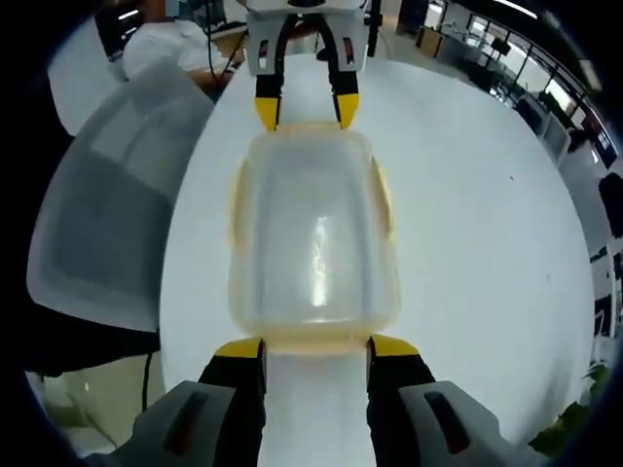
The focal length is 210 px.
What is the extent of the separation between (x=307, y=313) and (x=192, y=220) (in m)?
0.177

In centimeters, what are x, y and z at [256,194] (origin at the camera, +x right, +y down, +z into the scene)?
(-6.6, -5.0, 22.0)

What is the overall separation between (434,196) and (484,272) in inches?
4.77

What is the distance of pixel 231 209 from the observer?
224mm

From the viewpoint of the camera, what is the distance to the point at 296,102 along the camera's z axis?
304 millimetres

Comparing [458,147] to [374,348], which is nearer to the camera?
[374,348]

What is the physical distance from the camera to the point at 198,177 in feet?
0.798

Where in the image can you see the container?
[313,233]

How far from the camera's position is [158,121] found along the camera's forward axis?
216 mm

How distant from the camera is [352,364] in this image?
16.3cm

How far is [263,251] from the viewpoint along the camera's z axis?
0.189 meters

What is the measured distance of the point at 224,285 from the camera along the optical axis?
0.192 m

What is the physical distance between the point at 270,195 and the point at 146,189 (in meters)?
0.188

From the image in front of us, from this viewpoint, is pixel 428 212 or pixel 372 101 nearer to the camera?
pixel 428 212

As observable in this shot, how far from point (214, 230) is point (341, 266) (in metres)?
0.146

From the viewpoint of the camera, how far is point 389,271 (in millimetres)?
194

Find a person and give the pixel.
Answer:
(165, 44)

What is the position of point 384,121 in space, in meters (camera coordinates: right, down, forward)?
(0.113, -0.195, 0.287)

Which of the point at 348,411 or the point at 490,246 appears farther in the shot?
the point at 490,246

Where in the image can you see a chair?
(108,194)
